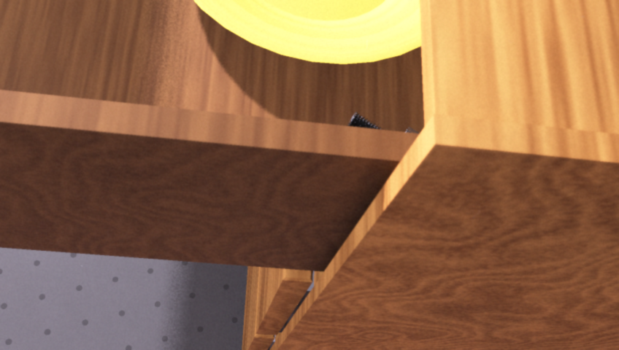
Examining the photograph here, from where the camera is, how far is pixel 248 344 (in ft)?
1.403

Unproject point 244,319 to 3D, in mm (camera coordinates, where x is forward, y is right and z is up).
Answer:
(507, -50, -112)

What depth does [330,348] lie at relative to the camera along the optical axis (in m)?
0.349

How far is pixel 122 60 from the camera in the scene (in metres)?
0.271

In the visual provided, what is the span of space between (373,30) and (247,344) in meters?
0.248

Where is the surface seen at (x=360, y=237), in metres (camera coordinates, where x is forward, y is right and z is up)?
(0.179, 0.014, -0.017)

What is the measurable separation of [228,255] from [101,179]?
0.073 meters

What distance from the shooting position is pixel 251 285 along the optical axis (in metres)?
0.456

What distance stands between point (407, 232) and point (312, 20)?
147 mm

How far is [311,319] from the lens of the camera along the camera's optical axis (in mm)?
281

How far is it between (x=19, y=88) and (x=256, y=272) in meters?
0.200

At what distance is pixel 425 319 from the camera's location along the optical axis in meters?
0.273

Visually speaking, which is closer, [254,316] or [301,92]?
[301,92]

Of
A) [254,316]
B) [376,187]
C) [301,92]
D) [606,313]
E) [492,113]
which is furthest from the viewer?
[254,316]

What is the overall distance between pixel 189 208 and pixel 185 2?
12.8 centimetres

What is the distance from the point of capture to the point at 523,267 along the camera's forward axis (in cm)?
19.7

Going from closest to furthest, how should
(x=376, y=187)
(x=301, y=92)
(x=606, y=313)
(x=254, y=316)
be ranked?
(x=376, y=187), (x=606, y=313), (x=301, y=92), (x=254, y=316)

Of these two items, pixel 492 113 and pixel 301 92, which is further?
pixel 301 92

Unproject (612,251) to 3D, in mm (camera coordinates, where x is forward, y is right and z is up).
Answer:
(180, 83, -21)

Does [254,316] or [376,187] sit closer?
[376,187]

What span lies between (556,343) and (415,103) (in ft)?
0.442

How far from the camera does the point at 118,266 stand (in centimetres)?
51.9

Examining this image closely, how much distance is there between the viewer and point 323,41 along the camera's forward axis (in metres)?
0.274
